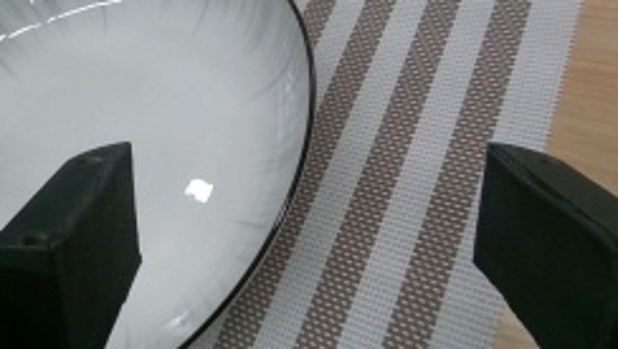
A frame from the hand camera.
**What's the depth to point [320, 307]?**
15.9 cm

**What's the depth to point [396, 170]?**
17.2 cm

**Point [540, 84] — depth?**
17.4 cm

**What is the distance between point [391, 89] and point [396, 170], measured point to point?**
3.0 cm

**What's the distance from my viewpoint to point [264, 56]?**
18.8 cm

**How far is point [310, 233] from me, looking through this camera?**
17.0 cm

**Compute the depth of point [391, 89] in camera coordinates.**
18.6 cm

